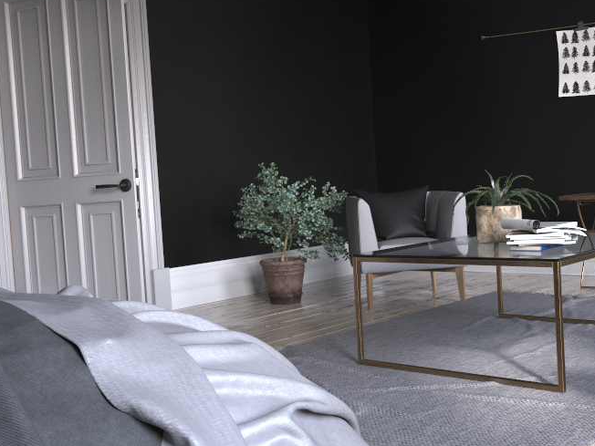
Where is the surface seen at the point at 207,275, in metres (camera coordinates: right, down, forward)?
(-0.74, 0.43, 6.64)

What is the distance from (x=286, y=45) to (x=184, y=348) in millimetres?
6046

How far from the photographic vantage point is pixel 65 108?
5.11m

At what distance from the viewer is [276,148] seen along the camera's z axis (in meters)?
7.28

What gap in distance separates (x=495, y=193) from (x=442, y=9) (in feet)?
13.0

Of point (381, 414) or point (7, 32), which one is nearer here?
point (381, 414)

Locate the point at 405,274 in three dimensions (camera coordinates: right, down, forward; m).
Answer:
(1.03, 0.49, 7.67)

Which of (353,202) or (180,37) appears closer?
(353,202)

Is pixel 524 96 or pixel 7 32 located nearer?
pixel 7 32

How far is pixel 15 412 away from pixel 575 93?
639cm

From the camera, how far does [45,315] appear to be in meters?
1.62

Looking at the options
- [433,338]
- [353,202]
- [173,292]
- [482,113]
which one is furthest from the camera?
[482,113]

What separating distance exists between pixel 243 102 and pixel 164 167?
1037 millimetres

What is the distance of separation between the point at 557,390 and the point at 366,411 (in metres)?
0.82

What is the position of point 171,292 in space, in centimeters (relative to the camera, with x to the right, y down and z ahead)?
(-99, 55, 636)

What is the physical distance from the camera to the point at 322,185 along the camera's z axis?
7.73 metres

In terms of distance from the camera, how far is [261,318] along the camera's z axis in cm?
571

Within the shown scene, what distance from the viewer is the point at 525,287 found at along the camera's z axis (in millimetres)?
6391

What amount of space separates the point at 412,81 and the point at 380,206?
2272mm

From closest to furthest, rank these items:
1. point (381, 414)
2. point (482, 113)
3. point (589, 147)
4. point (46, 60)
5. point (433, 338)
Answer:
1. point (381, 414)
2. point (433, 338)
3. point (46, 60)
4. point (589, 147)
5. point (482, 113)

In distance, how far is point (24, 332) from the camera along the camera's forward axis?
1515mm

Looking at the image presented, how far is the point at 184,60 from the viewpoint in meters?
6.52

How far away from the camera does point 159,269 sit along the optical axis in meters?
6.25
